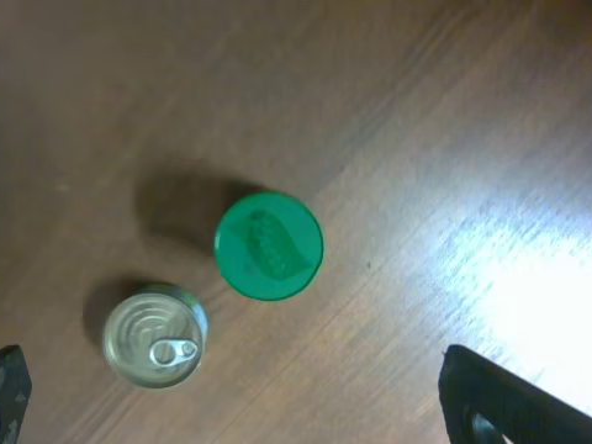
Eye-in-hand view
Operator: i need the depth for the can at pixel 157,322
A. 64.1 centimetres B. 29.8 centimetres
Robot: B.
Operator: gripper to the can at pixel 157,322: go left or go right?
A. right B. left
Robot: B.
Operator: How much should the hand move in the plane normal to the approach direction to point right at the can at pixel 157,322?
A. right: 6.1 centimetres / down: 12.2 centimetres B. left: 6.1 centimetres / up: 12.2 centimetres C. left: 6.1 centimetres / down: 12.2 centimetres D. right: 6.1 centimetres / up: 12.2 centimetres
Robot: C.
